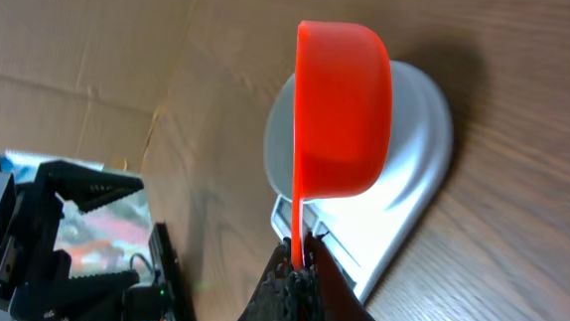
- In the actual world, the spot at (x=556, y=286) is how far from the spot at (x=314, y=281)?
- 191 millimeters
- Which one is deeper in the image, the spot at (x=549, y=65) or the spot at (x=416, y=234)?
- The spot at (x=416, y=234)
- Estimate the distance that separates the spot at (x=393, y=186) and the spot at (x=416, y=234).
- 50 millimeters
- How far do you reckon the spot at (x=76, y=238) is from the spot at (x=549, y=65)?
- 1241 millimeters
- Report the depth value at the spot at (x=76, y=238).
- 1055 millimeters
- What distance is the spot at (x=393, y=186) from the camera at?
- 238 millimeters
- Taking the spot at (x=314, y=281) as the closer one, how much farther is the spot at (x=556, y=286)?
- 109 millimeters
